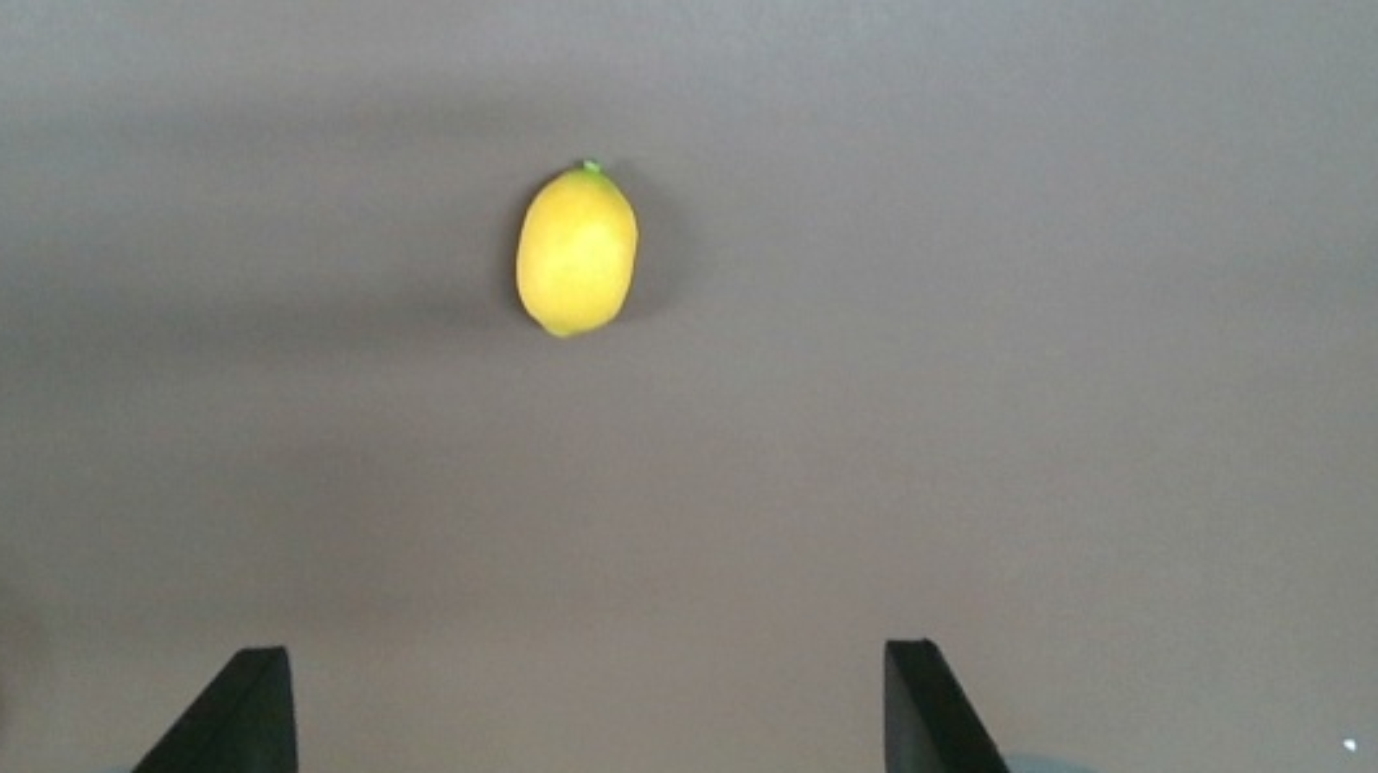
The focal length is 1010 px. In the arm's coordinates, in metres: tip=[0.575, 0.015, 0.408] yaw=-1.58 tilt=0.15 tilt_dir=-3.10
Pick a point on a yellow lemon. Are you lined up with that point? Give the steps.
Yellow lemon: pixel (580, 237)
Where the gripper would land: (623, 225)
Offset right in the image: about -0.022 m
Offset up in the image: about -0.003 m
Image right, in the arm's axes = (cos(yaw), sin(yaw)) = (cos(-1.58), sin(-1.58)) = (-0.009, -1.000)
Image up, in the arm's axes = (-sin(yaw), cos(yaw)) = (1.000, -0.009)
Move = offset right * image right + offset up * image up = -0.022 * (-0.009, -1.000) + (-0.003) * (1.000, -0.009) = (-0.003, 0.022) m
Goal = tip + move = (0.575, 0.015) + (-0.003, 0.022) = (0.572, 0.037) m
Length of the move = sqrt((-0.003)^2 + 0.022^2) = 0.022 m
Lined up (within 0.02 m)? 0.022 >= 0.02, so no
